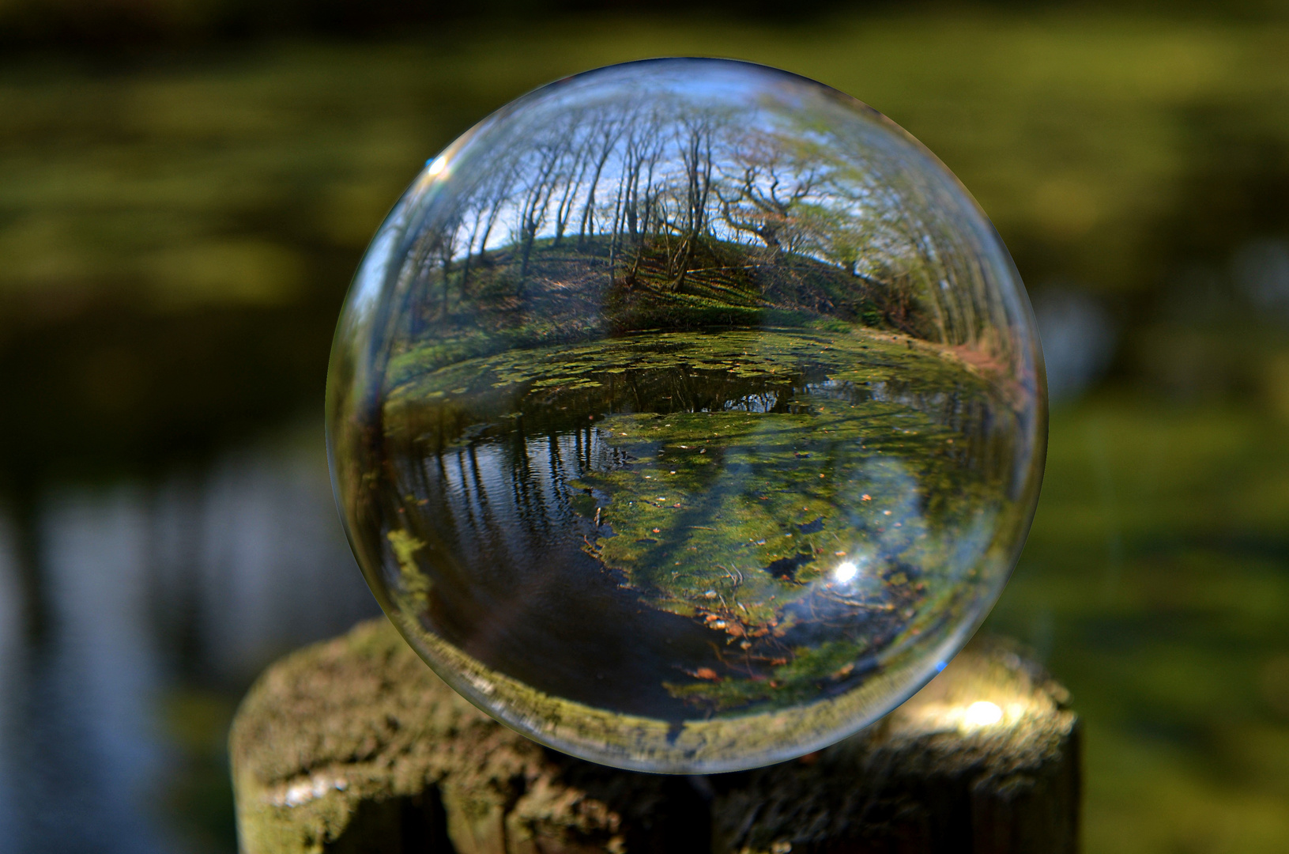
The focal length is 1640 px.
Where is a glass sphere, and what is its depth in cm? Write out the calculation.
Location: (688, 416)
Edge pixels: (328, 395), (1044, 436)
Apparent size = sqrt((1044 - 328)^2 + (436 - 395)^2) = 717 px
True size: about 8.0 cm
Depth = focal length * true size / apparent size = 1640 * 8.0 / 717 = 18.3 cm
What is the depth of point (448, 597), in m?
0.188
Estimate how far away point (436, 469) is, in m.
0.183
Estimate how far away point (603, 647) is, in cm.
18.4
